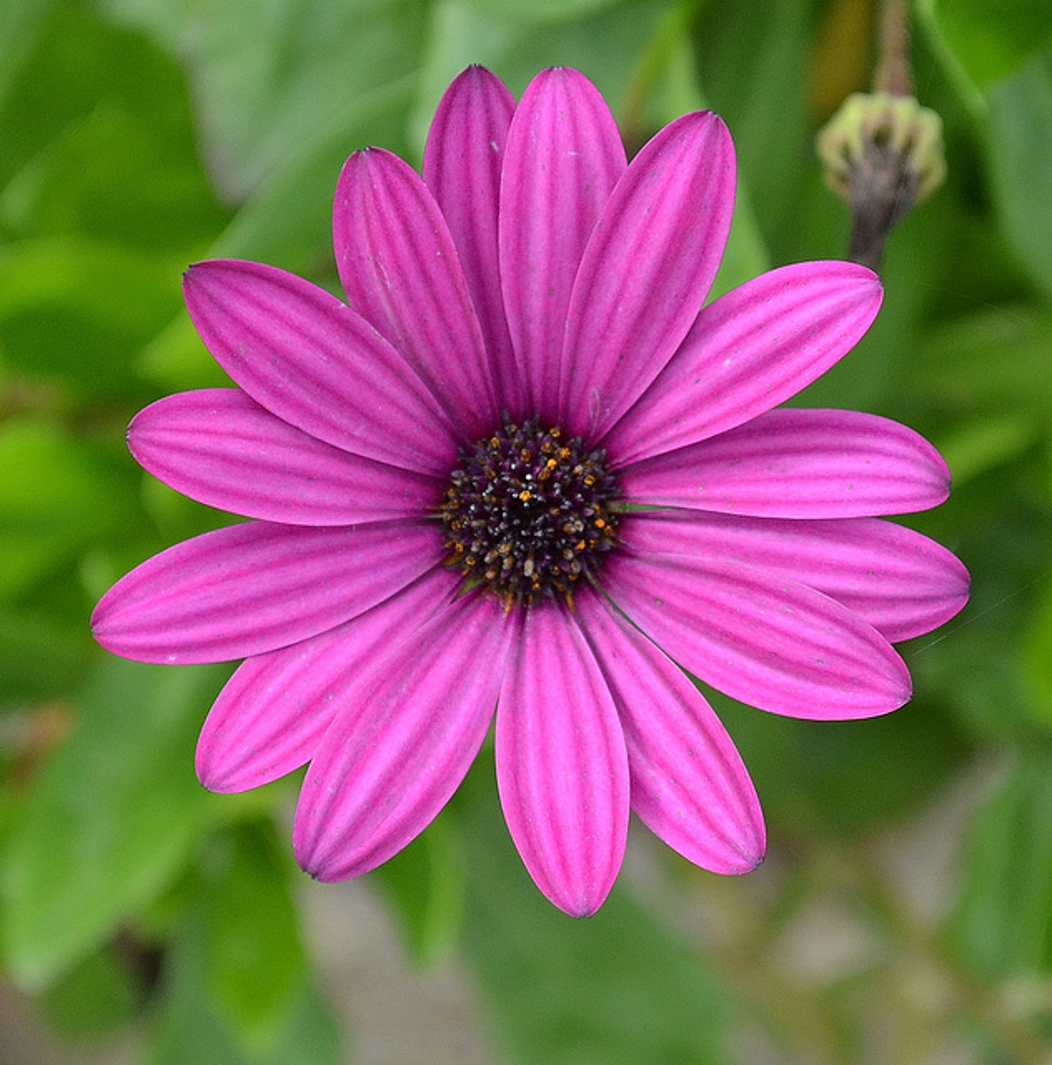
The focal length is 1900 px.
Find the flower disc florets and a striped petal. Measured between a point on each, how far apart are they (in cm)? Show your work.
Flower disc florets: at (530, 513), depth ≈ 16.3 cm
Striped petal: at (258, 588), depth ≈ 13.5 cm
Offset across the image ≈ 2.0 cm
Depth offset = 16.3 - 13.5 = 2.8 cm
Total distance = √(offset across the image² + depth offset²) = √(2.0² + 2.8²) = 3.4 cm
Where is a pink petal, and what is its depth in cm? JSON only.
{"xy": [553, 213], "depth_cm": 13.2}
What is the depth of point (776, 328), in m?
0.13
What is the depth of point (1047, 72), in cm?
17.0
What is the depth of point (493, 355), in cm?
14.4
